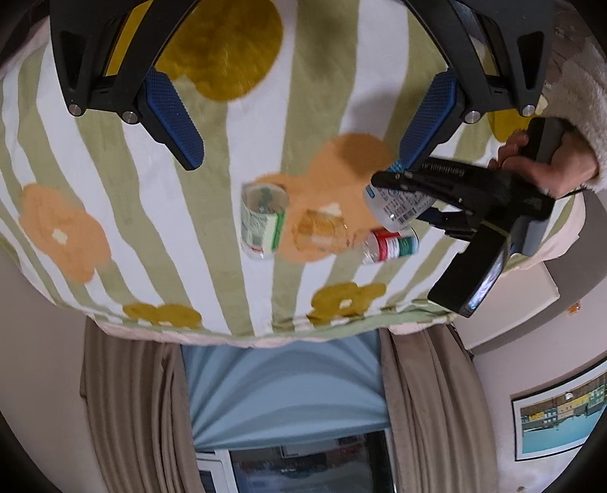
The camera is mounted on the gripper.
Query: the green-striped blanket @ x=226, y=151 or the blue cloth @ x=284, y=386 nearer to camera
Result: the green-striped blanket
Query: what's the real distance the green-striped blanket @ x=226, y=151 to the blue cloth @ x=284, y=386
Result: 115 cm
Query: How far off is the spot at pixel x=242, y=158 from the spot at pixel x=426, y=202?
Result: 22 cm
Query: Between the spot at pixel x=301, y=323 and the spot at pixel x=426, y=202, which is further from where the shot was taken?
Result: the spot at pixel x=301, y=323
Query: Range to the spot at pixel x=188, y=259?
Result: 42 cm
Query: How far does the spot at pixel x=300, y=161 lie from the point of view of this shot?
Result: 30 cm
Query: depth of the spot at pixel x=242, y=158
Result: 28 cm
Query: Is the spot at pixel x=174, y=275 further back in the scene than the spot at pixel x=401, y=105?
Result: yes
